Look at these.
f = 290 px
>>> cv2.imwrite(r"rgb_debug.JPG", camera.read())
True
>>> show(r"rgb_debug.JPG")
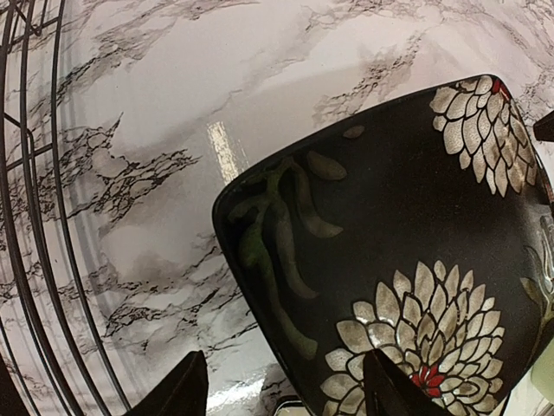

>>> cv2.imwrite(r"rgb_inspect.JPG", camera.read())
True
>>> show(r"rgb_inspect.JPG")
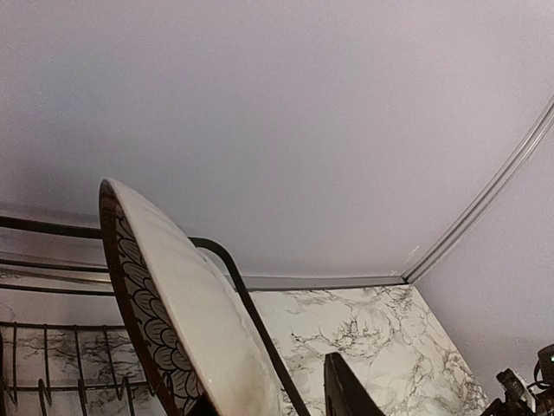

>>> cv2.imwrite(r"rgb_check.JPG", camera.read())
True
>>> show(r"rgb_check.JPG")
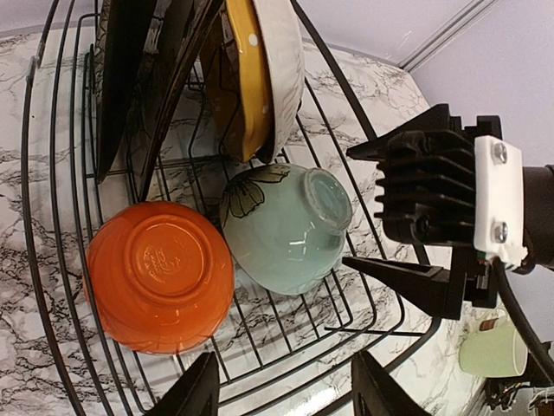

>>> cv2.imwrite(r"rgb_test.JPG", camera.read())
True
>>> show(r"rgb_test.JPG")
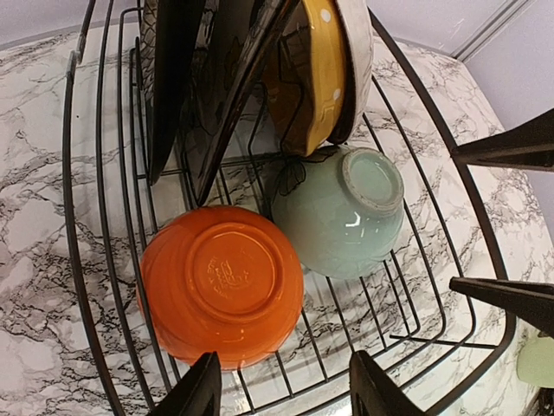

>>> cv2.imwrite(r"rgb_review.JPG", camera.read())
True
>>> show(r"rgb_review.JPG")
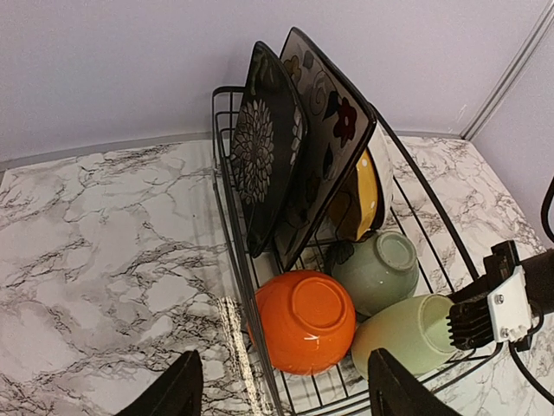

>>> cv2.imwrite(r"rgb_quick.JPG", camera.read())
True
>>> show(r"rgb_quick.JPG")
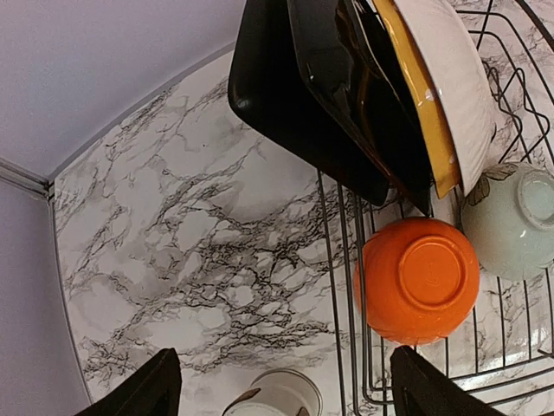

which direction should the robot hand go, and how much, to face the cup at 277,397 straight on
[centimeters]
0.5 centimetres left / 12.8 centimetres down
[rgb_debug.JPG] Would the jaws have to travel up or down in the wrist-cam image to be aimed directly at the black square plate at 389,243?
Up
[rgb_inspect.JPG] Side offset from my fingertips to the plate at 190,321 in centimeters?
2.2 centimetres left
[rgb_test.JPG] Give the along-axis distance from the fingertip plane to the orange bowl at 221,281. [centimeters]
5.9 centimetres
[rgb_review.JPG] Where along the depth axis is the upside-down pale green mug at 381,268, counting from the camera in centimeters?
30.6 centimetres
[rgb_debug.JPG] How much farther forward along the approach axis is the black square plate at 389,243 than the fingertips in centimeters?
4.6 centimetres
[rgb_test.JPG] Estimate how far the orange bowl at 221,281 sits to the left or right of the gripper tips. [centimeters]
3.4 centimetres left
